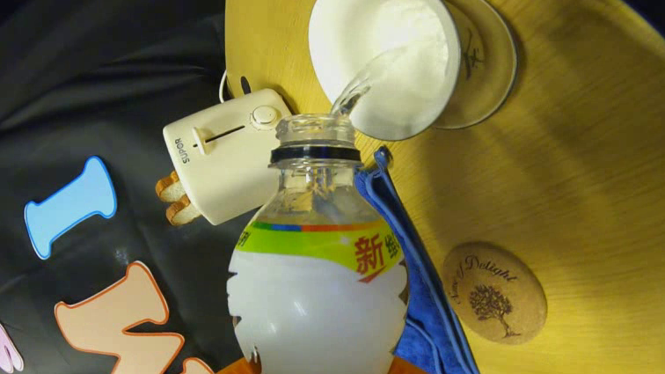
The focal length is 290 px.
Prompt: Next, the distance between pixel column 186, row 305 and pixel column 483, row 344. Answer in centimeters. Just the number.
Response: 58.7

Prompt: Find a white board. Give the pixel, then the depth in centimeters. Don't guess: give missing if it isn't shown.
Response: missing

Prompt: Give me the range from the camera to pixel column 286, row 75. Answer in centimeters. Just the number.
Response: 36.7

